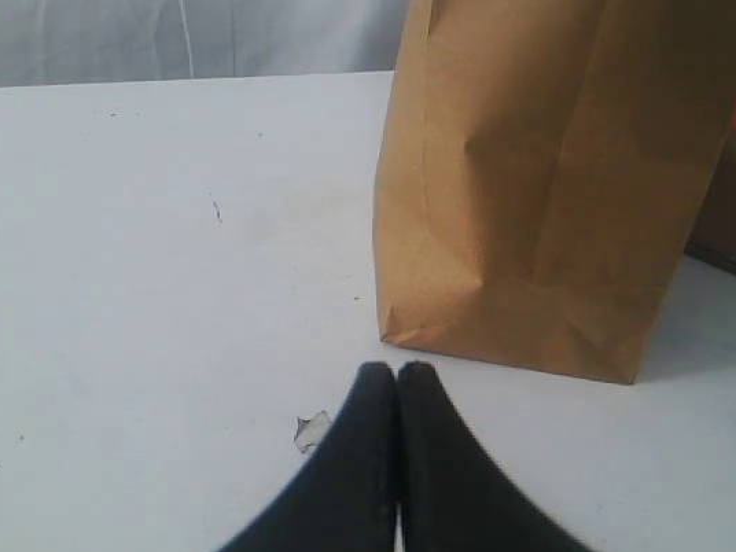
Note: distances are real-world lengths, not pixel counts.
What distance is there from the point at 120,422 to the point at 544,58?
0.809ft

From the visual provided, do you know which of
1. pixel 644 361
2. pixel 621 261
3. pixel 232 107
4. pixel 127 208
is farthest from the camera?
pixel 232 107

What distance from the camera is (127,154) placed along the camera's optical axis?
0.560 metres

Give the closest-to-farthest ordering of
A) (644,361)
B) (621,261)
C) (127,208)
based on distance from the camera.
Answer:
(621,261) < (644,361) < (127,208)

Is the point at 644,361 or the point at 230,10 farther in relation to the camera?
the point at 230,10

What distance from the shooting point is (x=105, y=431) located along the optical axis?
0.318 metres

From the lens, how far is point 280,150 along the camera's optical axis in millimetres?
589

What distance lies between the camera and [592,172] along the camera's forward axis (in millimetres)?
287

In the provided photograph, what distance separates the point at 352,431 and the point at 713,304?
1.342 feet

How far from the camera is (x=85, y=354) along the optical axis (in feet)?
1.177

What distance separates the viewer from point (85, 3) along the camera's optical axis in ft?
2.220

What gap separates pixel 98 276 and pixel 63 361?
0.249 ft

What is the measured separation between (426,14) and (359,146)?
1.119ft

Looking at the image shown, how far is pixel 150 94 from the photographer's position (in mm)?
678

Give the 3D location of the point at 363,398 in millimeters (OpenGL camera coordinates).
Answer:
(-1, -18, -101)

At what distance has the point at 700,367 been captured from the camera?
15.06 inches

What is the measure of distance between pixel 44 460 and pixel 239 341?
0.356 feet

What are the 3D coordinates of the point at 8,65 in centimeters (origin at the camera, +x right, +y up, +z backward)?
(-36.4, 21.5, -69.0)

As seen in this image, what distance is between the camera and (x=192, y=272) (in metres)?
0.425

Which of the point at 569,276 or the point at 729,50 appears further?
the point at 569,276

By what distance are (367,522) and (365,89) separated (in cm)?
70.8

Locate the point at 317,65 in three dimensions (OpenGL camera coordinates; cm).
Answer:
(-5.9, 24.8, -78.4)
